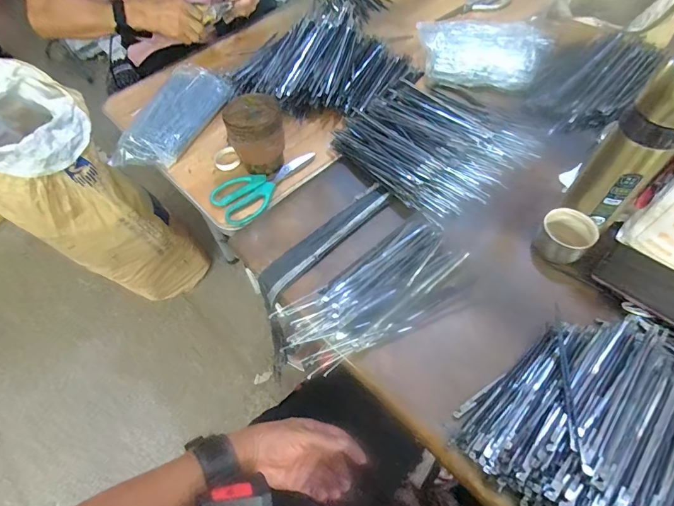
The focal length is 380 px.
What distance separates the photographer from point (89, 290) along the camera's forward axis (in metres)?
1.254

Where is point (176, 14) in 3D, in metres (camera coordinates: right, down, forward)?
(-0.353, -0.523, 0.821)

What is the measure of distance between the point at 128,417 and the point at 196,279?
431 mm

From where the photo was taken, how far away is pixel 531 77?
67.9cm

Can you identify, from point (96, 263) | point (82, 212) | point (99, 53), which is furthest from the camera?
point (99, 53)

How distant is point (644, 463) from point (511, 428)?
0.331 feet

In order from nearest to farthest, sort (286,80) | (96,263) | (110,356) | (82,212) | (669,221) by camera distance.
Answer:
(669,221) → (286,80) → (82,212) → (96,263) → (110,356)

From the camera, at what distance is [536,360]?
421 mm

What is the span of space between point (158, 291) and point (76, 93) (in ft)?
1.907

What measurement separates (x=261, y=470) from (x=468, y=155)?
512mm

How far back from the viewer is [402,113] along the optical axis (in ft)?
2.073

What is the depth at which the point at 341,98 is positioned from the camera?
0.682m

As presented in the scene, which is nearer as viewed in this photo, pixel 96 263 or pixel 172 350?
pixel 96 263

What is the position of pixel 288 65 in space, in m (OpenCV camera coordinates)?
(-0.092, -0.350, 0.707)

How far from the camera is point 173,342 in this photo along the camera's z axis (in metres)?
1.126

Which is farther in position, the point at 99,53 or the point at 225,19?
the point at 99,53

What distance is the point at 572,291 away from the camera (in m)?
0.492

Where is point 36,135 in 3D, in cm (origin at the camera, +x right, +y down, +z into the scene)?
(-54.5, -21.2, 66.9)

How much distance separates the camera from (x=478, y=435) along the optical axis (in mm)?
393

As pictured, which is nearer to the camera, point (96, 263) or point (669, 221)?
point (669, 221)

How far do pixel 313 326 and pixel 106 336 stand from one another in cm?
97.0

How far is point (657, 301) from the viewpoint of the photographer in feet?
1.722

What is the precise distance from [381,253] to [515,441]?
0.253m
